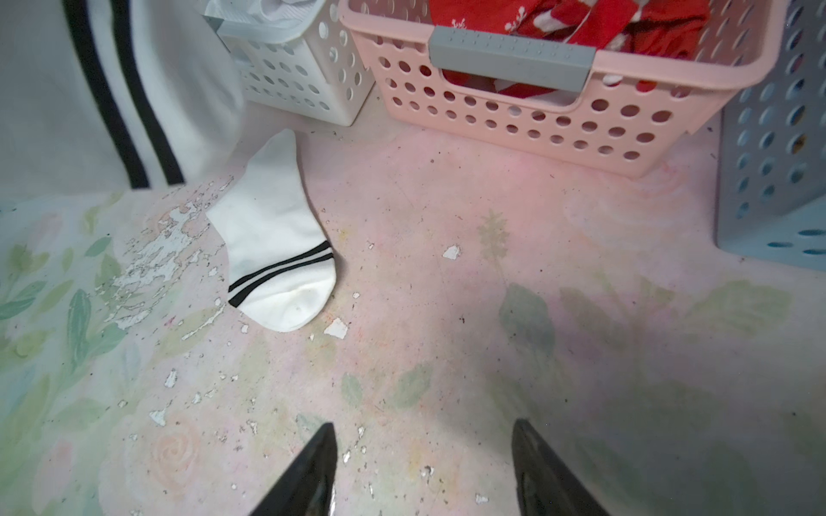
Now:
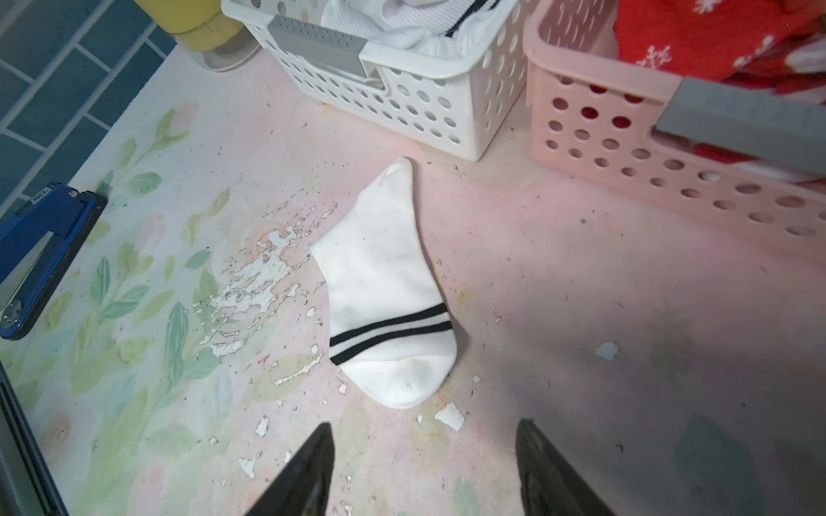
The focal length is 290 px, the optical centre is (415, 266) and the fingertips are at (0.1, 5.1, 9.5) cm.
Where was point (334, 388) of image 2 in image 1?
[236, 330]
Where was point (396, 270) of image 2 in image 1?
[285, 221]
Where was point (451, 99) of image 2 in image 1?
[304, 65]
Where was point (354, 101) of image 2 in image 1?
[241, 85]
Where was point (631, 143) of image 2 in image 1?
[439, 88]
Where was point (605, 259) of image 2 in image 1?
[449, 186]
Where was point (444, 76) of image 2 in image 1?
[284, 42]
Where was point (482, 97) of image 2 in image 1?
[331, 64]
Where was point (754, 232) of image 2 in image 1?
[545, 150]
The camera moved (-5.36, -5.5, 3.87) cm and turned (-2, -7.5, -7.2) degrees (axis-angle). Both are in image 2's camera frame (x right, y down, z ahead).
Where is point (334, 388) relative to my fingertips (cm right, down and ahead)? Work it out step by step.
In image 1: (236, 330)
Lens distortion: small
Without the rotation = (236, 330) rotated by (2, 7.5, 7.2) degrees = (280, 297)
Parallax in y = 297 - 388 = -91 px
Pixels from centre = 297 - 266 = 31 px
Depth = (focal length × move down - pixels from centre × move ahead) / parallax = (290 × (-5.5) - 31 × 3.87) / (-91) = (-1595 - 119.97) / (-91) = -1714.97 / (-91) = 18.8 cm
Right of the camera ≈ -5.3 cm
Down from the camera ≈ 7.4 cm
Offset = (right, down, depth) - fingertips = (-5.3, 7.4, 18.8) - (0.1, 5.1, 9.5) = (-5.4, 2.3, 9.3) cm
Would closing now pinch that exact spot? no
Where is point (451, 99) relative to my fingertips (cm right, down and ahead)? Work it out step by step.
In image 1: (304, 65)
Lens distortion: small
Without the rotation = (304, 65) rotated by (2, 7.5, 7.2) degrees = (369, 47)
Parallax in x = 369 - 451 = -82 px
Pixels from centre = 369 - 415 = -46 px
Depth = (focal length × move right - pixels from centre × move ahead) / parallax = (290 × (-5.36) - (-46) × 3.87) / (-82) = (-1554.4 - (-178.02)) / (-82) = -1376.38 / (-82) = 16.8 cm
Right of the camera ≈ 2.1 cm
Down from the camera ≈ -9.1 cm
Offset = (right, down, depth) - fingertips = (2.1, -9.1, 16.8) - (0.1, 5.1, 9.5) = (2.0, -14.2, 7.3) cm
Would closing now pinch that exact spot? no
